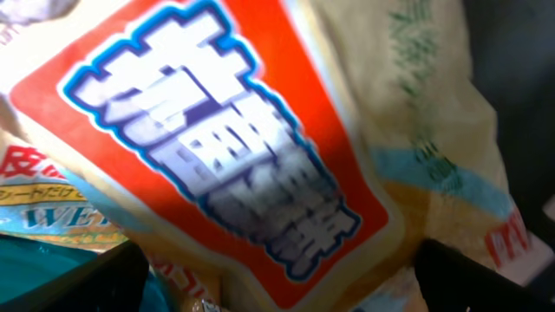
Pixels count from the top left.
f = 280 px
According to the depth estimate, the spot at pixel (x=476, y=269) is 7.1 cm from the camera.
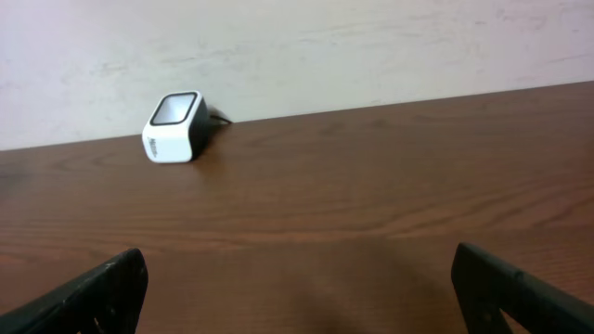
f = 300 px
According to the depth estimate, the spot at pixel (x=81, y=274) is 32.7 cm from the camera.
